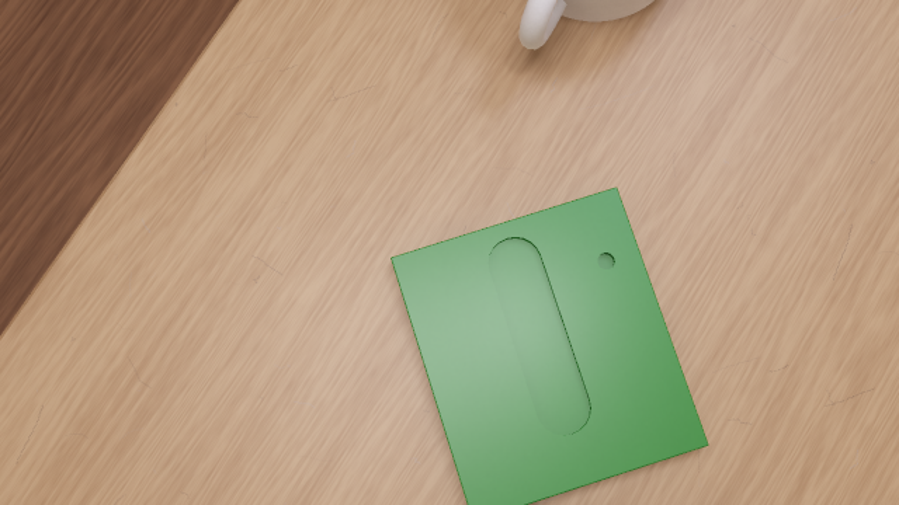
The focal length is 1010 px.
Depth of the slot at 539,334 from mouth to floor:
0.003 meters
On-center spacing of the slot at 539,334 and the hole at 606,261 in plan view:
0.039 meters
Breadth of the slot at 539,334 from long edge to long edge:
0.021 meters
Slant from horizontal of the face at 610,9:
84 degrees
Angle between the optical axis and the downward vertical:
10 degrees
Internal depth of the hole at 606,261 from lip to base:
0.004 meters
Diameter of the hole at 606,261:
0.007 meters
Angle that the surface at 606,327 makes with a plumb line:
90 degrees
